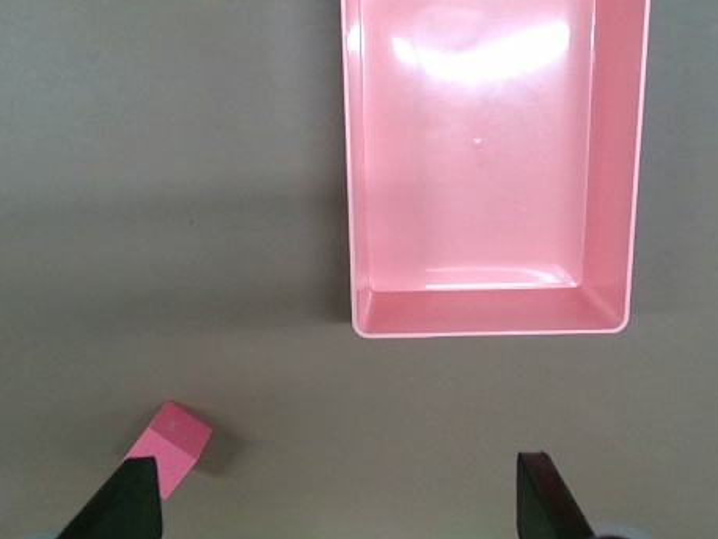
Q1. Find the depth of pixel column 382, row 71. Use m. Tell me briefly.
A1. Maybe 0.569 m.

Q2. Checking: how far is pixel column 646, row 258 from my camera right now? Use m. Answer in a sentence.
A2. Pixel column 646, row 258 sits about 0.607 m away.

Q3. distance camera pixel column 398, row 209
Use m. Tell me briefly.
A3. Approximately 0.607 m.

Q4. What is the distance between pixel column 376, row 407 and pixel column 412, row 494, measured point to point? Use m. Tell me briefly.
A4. Roughly 0.116 m in a straight line.

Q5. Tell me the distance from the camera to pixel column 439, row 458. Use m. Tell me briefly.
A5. 0.684 m.

